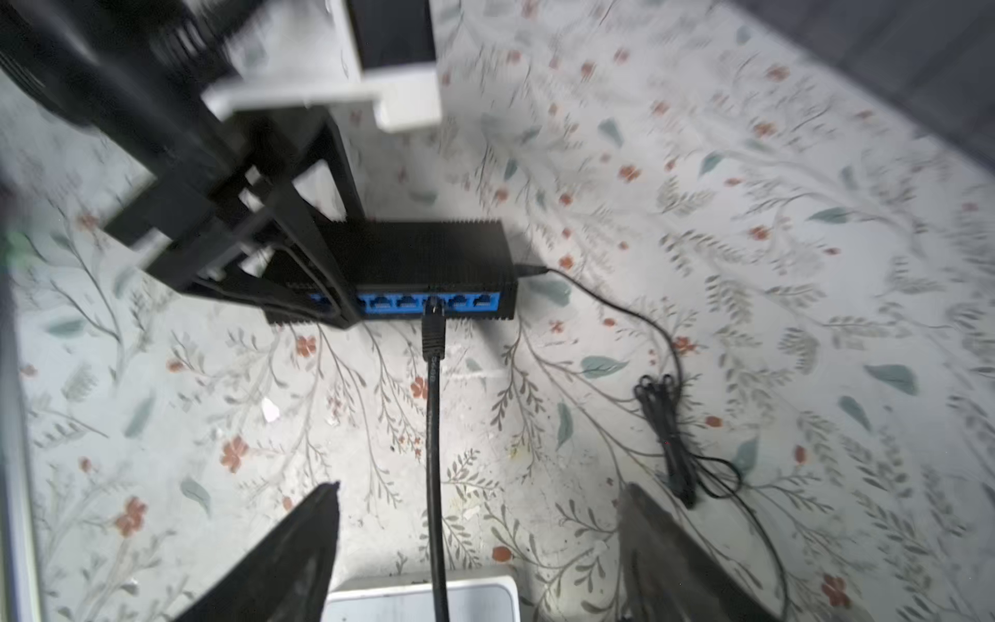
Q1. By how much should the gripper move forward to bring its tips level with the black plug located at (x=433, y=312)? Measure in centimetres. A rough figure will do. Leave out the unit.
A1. 11

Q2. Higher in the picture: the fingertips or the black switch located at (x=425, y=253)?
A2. the black switch located at (x=425, y=253)

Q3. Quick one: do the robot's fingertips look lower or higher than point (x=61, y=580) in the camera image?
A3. higher

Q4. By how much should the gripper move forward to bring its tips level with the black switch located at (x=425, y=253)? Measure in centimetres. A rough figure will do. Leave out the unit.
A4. 14

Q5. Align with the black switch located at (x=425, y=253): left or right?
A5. left

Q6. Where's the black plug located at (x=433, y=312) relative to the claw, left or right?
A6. left

